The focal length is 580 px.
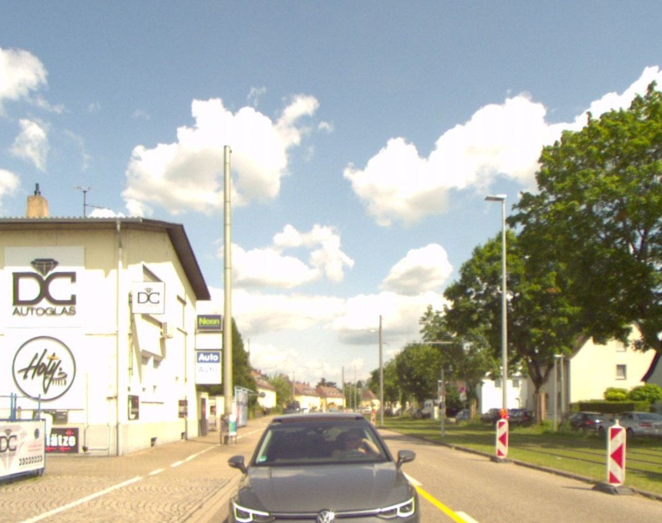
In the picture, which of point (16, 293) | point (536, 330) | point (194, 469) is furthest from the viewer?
point (536, 330)

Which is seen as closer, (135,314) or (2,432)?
(2,432)

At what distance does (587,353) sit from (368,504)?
203 ft

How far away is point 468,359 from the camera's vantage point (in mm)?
53259

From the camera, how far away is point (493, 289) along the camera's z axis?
4008cm

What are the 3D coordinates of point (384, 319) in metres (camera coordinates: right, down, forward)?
(4.82, 5.35, 53.24)

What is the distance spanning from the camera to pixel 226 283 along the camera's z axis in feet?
78.7

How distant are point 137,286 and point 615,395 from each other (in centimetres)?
4202

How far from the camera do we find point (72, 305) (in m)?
17.8

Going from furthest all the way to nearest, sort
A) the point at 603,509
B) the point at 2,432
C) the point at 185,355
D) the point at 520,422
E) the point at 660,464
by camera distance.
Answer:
the point at 520,422, the point at 185,355, the point at 660,464, the point at 2,432, the point at 603,509

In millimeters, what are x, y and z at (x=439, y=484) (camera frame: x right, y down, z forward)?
(2231, 4526, 11251)

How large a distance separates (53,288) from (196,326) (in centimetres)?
1098

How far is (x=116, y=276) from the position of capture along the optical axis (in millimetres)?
18125

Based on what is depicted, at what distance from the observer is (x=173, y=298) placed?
23.9 meters

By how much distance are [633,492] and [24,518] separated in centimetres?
1047

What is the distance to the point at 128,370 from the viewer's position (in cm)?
1752

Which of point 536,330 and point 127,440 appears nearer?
point 127,440

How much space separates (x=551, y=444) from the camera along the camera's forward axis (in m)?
24.6

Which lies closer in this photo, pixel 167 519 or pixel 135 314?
pixel 167 519

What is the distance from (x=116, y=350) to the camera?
17.6 m

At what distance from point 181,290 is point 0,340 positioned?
8.73m

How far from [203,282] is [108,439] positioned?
11.9 m

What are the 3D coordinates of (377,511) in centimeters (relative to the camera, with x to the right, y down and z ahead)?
(40, 208, 457)
